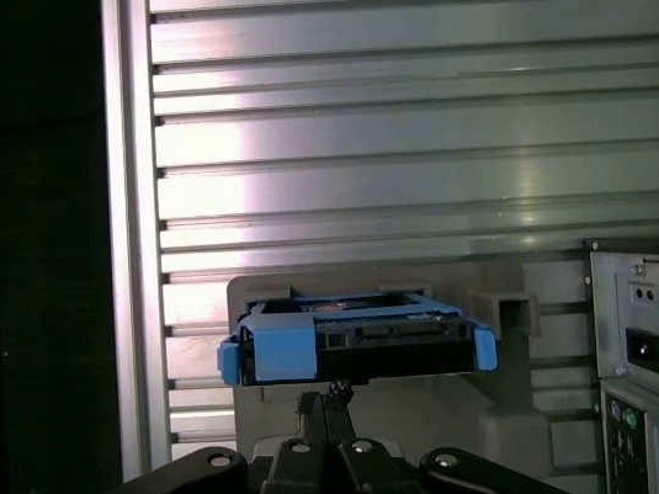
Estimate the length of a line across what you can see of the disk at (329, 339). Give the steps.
Physical span ≈ 11.5 cm
Edges: (218, 346), (493, 331)
Apparent span = √((493 - 218)² + (346 - 331)²) = 275 px
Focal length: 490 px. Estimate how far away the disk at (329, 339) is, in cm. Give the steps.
Distance from the camera = focal length × physical span / apparent span = 490 × 11.5 / 275 = 20.5 cm
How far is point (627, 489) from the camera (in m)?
0.325
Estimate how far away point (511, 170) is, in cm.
36.5
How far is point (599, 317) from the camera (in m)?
0.350
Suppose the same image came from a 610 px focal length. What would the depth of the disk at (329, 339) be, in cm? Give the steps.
Distance from the camera = focal length × physical span / apparent span = 610 × 11.5 / 275 = 25.5 cm
